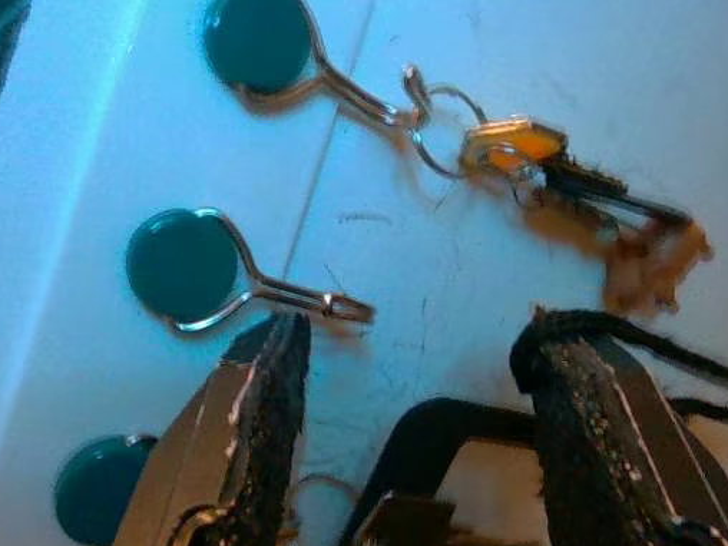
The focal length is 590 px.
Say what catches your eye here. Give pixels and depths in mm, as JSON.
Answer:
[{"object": "hook", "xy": [261, 42], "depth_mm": 108}]

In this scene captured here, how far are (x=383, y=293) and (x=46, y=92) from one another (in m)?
0.076

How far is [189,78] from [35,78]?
0.085ft

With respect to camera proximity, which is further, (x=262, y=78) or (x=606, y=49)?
(x=606, y=49)

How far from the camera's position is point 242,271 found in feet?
0.372

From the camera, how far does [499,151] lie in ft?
0.421

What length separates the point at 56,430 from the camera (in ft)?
0.340

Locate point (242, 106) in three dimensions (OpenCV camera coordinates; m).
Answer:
(-0.023, -0.032, 0.110)

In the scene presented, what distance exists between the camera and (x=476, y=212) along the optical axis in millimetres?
136

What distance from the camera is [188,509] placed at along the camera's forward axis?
0.216 feet

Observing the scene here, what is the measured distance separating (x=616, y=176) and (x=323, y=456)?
10.5 cm

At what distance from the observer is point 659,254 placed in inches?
5.88

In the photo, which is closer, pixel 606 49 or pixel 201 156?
pixel 201 156

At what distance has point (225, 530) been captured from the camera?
0.215 ft

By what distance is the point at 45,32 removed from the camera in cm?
9.7

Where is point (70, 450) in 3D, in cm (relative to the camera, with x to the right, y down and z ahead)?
(-5.4, 3.3, 10.5)

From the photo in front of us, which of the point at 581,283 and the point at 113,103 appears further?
the point at 581,283
